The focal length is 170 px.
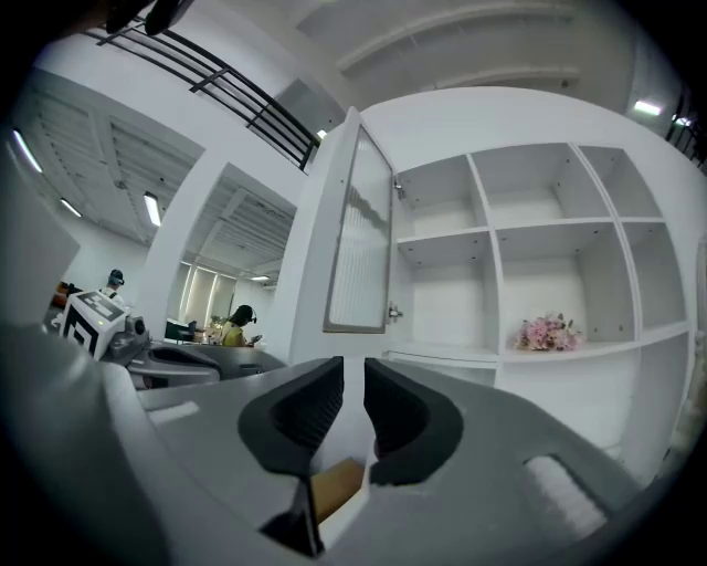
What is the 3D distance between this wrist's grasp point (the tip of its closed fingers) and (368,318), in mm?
247

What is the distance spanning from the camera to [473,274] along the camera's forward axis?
0.53m

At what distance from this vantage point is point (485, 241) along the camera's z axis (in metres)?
0.39

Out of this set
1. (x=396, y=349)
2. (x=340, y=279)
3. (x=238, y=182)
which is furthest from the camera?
(x=238, y=182)

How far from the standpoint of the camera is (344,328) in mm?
287

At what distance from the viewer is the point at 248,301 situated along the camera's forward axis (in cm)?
517.1

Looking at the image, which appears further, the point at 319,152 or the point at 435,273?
the point at 319,152

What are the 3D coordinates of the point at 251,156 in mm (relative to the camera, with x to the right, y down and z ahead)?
(-868, -1047, 1087)

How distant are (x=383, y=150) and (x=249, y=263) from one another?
14.579 feet

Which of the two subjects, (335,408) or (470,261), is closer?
(335,408)

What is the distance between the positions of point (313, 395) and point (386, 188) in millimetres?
531

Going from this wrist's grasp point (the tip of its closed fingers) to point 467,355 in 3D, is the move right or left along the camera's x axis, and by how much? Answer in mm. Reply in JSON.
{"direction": "right", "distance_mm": 253}

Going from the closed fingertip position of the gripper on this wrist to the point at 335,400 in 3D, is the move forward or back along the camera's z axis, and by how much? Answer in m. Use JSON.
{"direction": "back", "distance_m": 0.020}

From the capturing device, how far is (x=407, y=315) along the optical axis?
0.55 meters

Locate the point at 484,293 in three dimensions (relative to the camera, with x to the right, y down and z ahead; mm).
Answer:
(433, 44, 473)

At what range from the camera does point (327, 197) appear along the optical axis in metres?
0.27

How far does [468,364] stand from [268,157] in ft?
6.22

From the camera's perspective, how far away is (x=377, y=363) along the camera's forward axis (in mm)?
99

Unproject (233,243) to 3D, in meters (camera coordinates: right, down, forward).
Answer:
(-2.320, -0.705, 2.777)

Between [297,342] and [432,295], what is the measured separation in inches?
21.23

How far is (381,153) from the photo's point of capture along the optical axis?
1.545 feet

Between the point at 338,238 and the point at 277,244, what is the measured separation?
2.83 meters

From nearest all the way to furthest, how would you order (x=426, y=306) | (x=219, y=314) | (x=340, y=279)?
(x=340, y=279), (x=426, y=306), (x=219, y=314)

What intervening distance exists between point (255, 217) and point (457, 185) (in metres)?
2.25

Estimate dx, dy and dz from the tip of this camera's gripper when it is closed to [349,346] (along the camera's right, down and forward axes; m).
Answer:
(-0.001, 0.069, 0.188)

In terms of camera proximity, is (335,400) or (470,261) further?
(470,261)

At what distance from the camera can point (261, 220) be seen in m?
2.01
